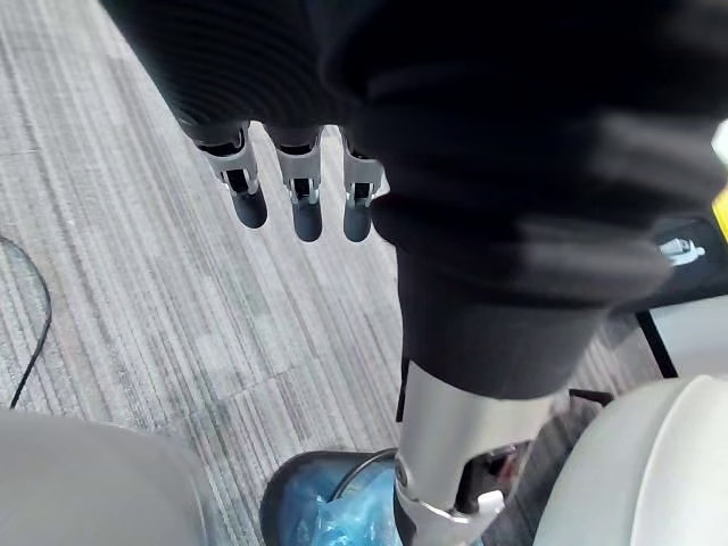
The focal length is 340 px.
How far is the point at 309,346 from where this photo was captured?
623 mm

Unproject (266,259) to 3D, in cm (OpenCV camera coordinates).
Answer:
(-19.4, -4.5, 62.6)

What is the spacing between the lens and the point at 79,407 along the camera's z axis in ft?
1.41

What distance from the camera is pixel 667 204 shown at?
52 millimetres

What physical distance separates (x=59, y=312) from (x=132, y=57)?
456mm

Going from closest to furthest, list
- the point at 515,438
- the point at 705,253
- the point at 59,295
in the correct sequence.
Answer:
the point at 515,438, the point at 59,295, the point at 705,253

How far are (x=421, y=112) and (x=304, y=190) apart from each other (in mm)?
109

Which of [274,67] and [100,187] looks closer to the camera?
[274,67]

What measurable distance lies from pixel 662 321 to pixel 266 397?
4.948 feet

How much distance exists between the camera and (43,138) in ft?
1.62

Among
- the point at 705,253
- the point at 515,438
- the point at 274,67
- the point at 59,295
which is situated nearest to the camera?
the point at 274,67

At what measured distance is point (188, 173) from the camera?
1.940 feet

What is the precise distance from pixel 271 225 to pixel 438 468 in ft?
2.03

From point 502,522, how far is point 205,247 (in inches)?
32.46

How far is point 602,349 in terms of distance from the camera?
1199 millimetres

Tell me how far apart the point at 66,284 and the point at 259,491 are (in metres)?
0.40

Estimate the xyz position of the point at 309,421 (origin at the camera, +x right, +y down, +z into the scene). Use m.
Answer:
(-0.107, 0.234, 0.586)

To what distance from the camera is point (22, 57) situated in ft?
1.65

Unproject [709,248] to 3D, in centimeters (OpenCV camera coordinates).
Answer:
(97.2, -10.4, 98.5)

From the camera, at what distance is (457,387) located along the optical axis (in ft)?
0.25

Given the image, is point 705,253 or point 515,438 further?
point 705,253

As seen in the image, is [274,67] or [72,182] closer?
[274,67]

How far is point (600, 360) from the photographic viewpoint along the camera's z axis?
1173 millimetres
